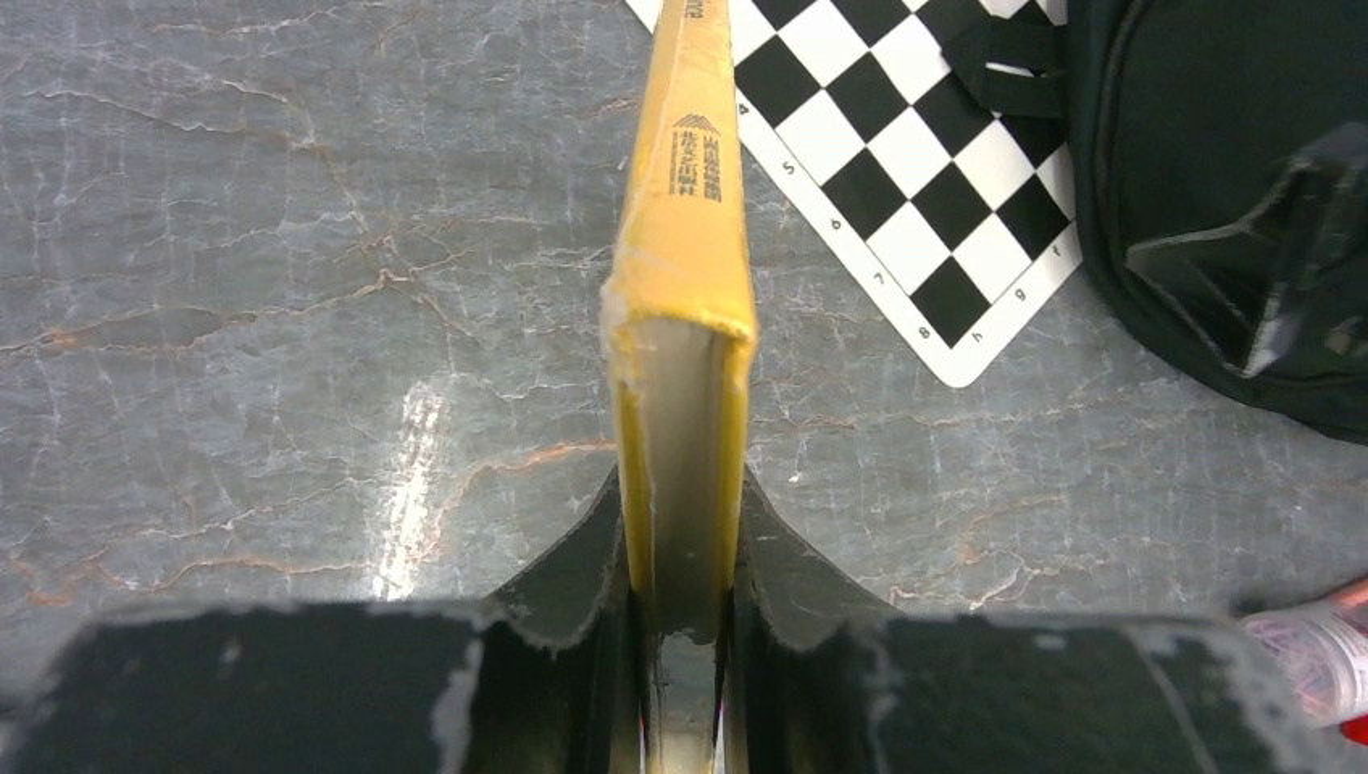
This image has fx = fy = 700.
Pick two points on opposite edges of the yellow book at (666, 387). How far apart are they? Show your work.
Actual size: about 1.3 cm
Edges: (613, 392), (748, 380)
Size in the image = sqrt((748 - 613)^2 + (392 - 380)^2) = 136 px
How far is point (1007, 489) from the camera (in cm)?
37.8
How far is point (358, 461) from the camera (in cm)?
29.9
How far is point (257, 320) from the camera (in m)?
0.293
